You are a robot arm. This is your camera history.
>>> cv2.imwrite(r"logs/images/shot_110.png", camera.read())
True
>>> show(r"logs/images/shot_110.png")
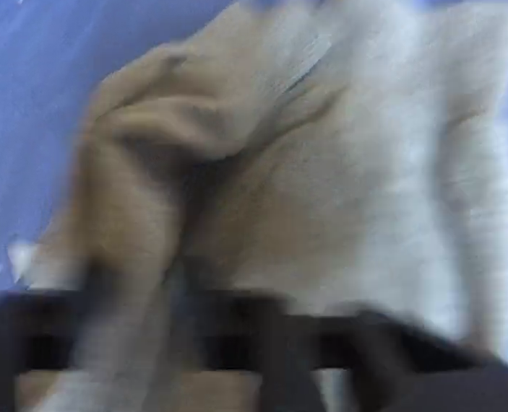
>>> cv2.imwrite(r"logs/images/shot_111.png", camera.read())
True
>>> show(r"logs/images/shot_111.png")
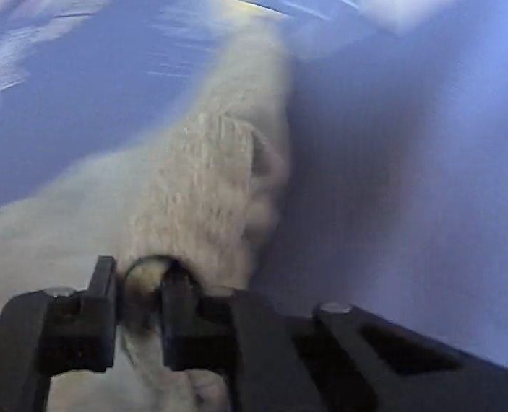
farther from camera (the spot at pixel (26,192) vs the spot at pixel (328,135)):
The spot at pixel (26,192).
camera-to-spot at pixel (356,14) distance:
0.29 meters.
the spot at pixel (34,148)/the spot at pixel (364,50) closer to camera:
The spot at pixel (364,50).
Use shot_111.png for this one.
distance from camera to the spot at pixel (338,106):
0.25 meters.
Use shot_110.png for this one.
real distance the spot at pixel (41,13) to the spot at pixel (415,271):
0.29 meters.
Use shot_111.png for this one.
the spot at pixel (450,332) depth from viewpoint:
0.16 meters.
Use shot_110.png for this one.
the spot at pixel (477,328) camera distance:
0.12 meters.
